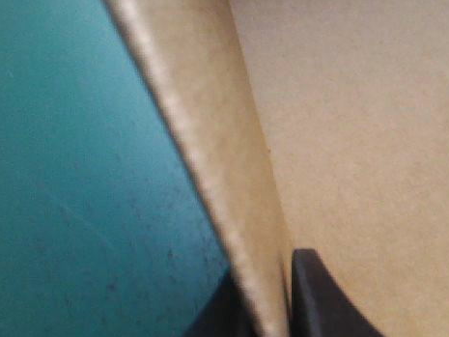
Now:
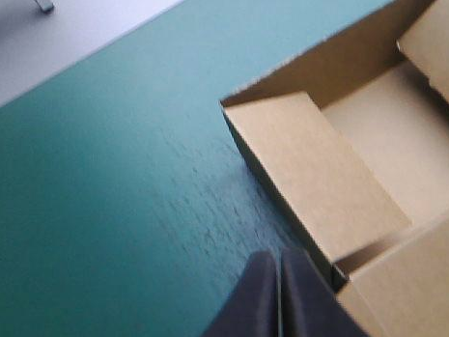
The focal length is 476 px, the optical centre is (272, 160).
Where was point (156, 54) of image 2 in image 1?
out of view
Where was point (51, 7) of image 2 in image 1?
out of view
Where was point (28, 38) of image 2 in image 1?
out of view
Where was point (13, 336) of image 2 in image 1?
out of view
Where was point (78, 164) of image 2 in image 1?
out of view
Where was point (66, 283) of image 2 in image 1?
out of view
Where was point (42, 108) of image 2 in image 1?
out of view
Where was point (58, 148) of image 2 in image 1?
out of view
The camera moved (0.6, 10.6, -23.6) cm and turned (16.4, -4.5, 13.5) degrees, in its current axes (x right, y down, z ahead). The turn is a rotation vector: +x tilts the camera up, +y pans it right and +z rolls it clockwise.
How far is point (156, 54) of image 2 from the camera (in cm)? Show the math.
Same point in image 1: out of view, so can't triangulate
Depth ~ 61.6 cm
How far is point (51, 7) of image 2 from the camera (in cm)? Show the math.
Same point in image 1: out of view, so can't triangulate
Depth ~ 171.5 cm
